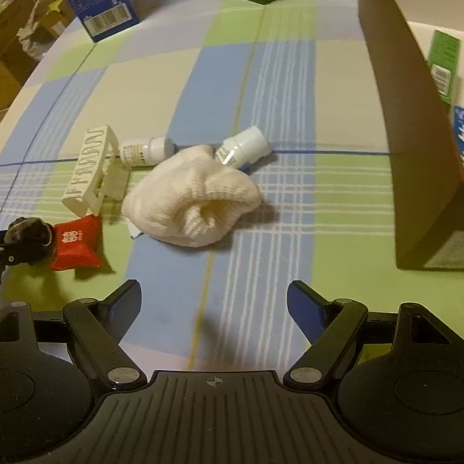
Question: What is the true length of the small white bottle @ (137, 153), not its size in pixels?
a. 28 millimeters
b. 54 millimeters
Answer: b

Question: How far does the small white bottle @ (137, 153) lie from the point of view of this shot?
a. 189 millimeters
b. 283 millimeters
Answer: b

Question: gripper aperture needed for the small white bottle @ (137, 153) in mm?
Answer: 25 millimeters

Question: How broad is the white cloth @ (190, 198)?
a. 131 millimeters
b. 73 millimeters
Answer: b

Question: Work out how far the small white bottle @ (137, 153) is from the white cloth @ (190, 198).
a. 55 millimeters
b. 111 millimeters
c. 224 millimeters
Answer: b

